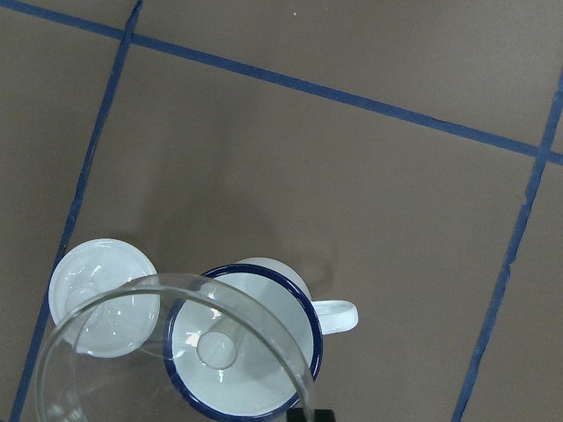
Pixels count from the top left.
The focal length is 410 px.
1. Please tell me the depth of the point at column 6, row 97 as seen from the camera.
40.1 cm
2. Can you tell me which is farther away, the point at column 120, row 218 or the point at column 281, row 277?
the point at column 120, row 218
3. From the camera, how far is the point at column 166, row 52?
38.7 cm
4. Find the distance between the point at column 550, row 113 and the camera.
36.0 cm
5. Checking: how far is the point at column 120, row 13 from the point at column 120, row 218?
19.7 cm
